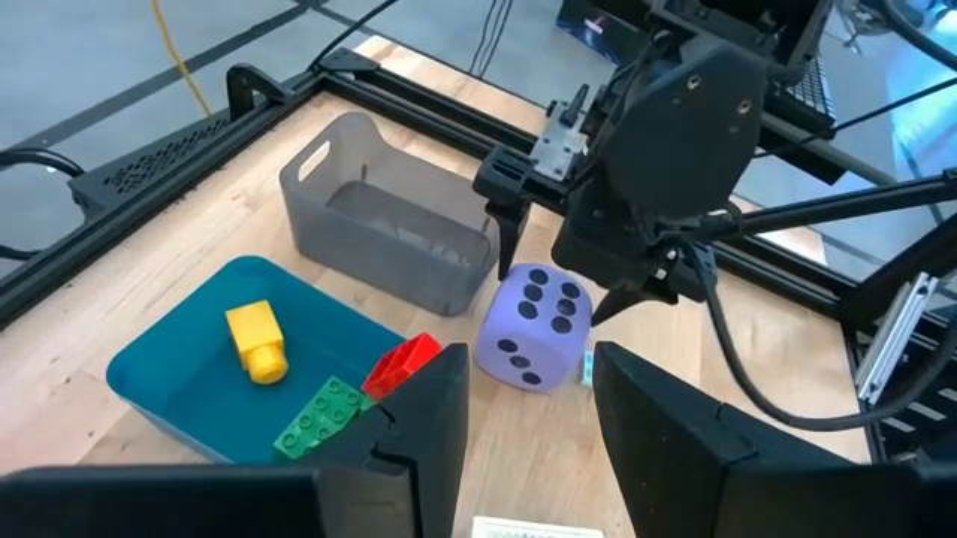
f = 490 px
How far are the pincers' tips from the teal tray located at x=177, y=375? Around 327 mm, I'd say.
